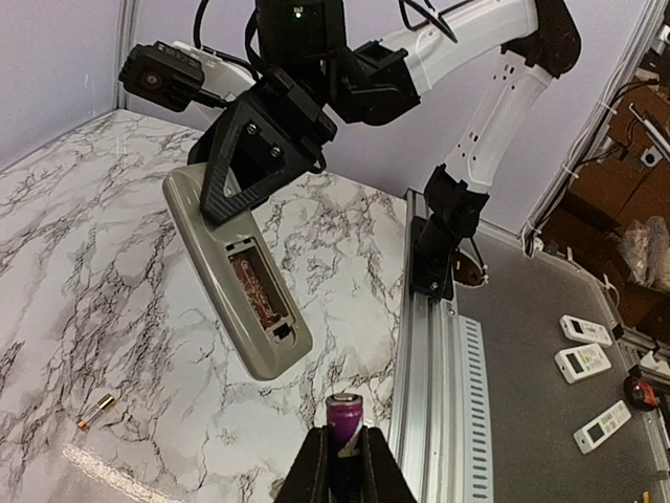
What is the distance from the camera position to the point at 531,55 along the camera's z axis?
325 millimetres

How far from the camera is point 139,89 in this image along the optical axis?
187 millimetres

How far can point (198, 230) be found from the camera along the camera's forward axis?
17.8 cm

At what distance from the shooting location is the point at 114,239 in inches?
15.52

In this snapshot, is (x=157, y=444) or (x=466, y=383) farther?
(x=466, y=383)

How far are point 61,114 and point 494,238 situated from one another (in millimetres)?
958

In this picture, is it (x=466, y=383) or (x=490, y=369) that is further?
(x=490, y=369)

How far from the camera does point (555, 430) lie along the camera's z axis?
1.209 ft

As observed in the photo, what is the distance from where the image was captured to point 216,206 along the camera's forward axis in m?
0.179

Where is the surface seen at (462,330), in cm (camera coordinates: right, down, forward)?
(16.6, 9.9, 46.2)

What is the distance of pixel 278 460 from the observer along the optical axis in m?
0.271

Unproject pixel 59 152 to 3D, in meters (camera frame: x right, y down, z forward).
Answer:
(-0.522, -0.196, 0.490)

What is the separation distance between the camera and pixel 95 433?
22.9 cm

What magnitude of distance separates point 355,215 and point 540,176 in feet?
1.371

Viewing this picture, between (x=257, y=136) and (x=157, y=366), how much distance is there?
0.238 meters

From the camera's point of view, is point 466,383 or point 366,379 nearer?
point 366,379

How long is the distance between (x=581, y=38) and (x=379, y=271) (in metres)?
0.592
